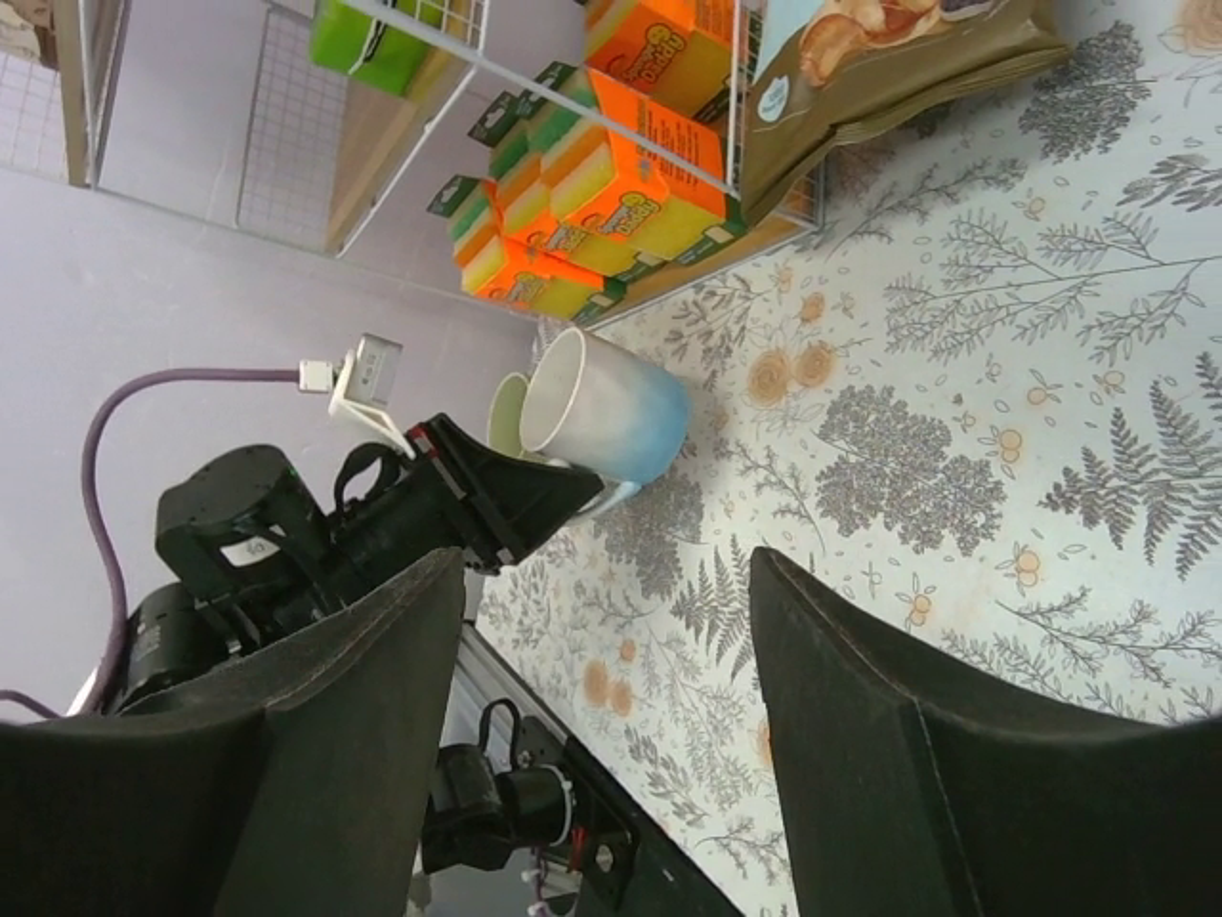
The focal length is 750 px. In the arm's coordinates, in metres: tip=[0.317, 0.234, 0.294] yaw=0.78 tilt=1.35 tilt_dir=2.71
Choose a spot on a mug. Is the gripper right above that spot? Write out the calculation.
Mug: pixel (604, 411)
Going straight down, the gripper lands at: (1193, 622)
Offset right in the image ~ -0.244 m
Offset up in the image ~ 0.139 m
Image right, in the arm's axes = (cos(yaw), sin(yaw)) = (cos(0.78), sin(0.78)) = (0.711, 0.703)
Image up, in the arm's axes = (-sin(yaw), cos(yaw)) = (-0.703, 0.711)
Move = offset right * image right + offset up * image up = -0.244 * (0.711, 0.703) + 0.139 * (-0.703, 0.711) = (-0.271, -0.073) m
New position = tip + move = (0.317, 0.234) + (-0.271, -0.073) = (0.046, 0.161) m
Length of the move = sqrt((-0.271)**2 + (-0.073)**2) = 0.281 m
Lined up (within 0.02 m)? 0.281 >= 0.02, so no
